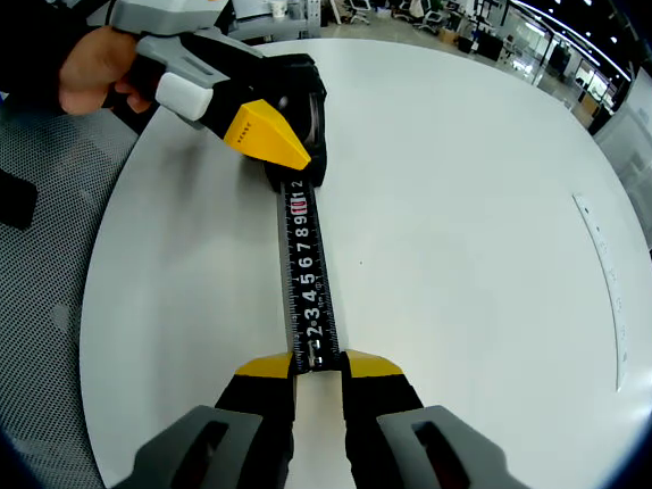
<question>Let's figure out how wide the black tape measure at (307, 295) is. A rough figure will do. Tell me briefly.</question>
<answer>Just about 24 millimeters.</answer>
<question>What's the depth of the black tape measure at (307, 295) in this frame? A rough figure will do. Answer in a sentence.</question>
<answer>The camera is 122 millimeters from the black tape measure at (307, 295).</answer>
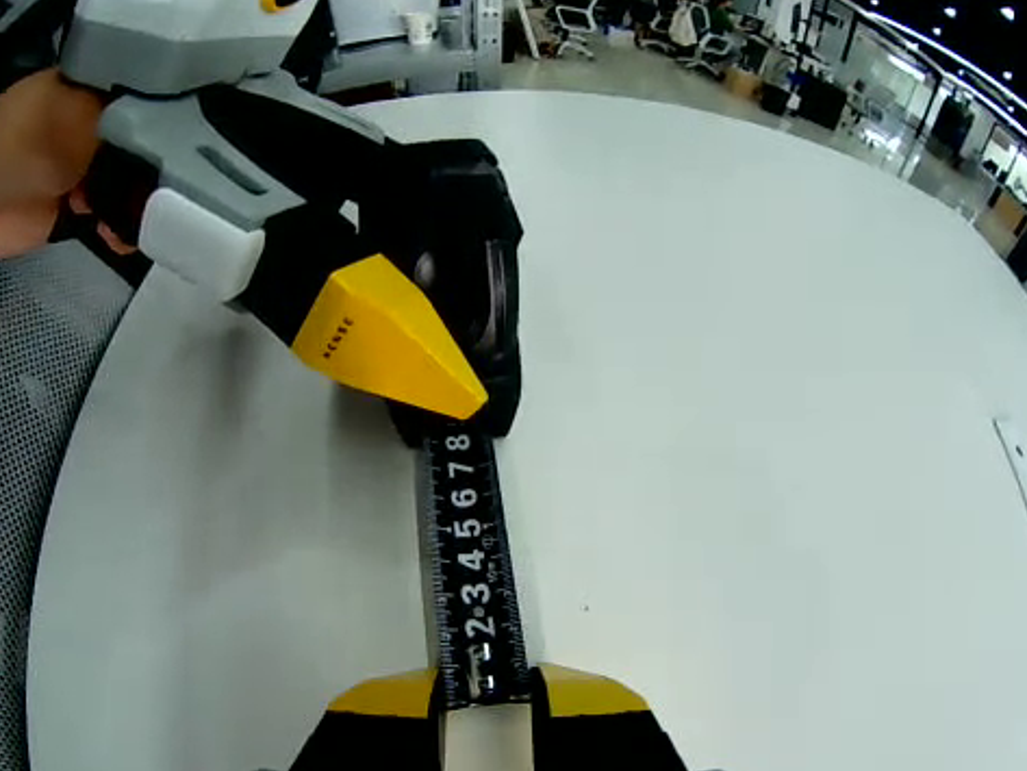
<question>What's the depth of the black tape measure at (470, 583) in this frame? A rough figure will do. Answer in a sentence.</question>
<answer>The camera is 121 millimeters from the black tape measure at (470, 583).</answer>
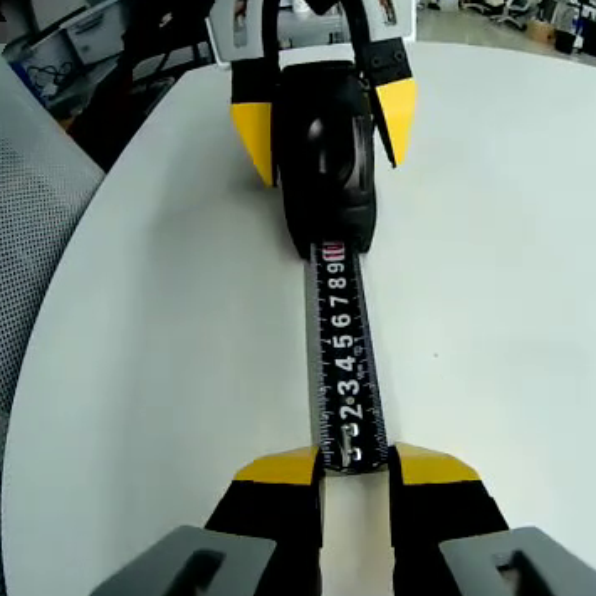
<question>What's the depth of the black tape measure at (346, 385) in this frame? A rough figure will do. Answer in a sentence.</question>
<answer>The camera is 130 millimeters from the black tape measure at (346, 385).</answer>
